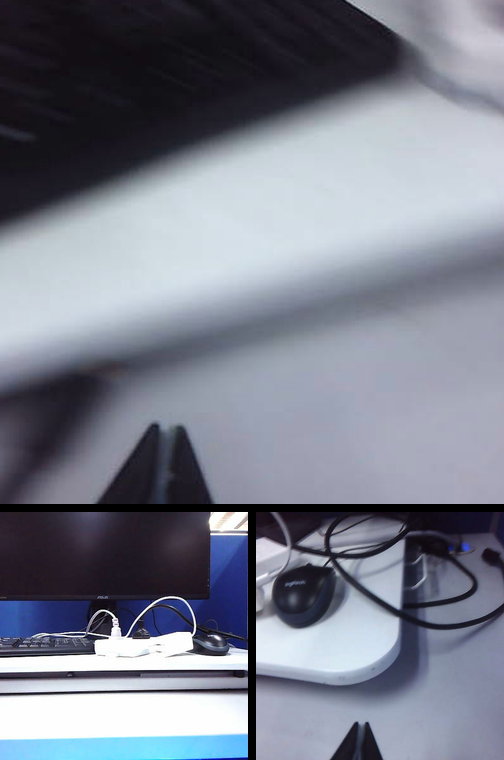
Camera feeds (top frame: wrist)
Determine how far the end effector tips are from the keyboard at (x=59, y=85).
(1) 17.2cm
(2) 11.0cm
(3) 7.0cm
1
